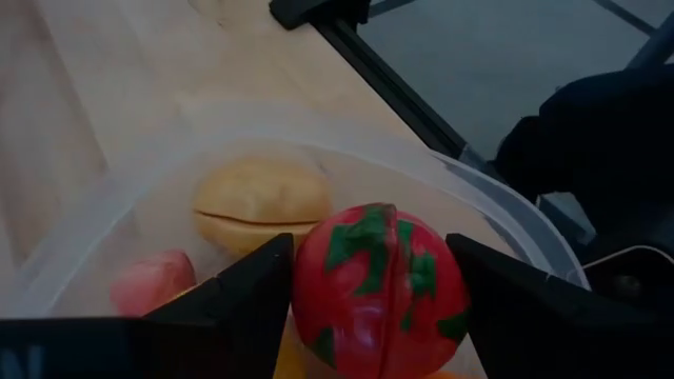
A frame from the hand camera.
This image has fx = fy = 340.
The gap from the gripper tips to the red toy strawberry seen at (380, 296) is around 0.04 m.
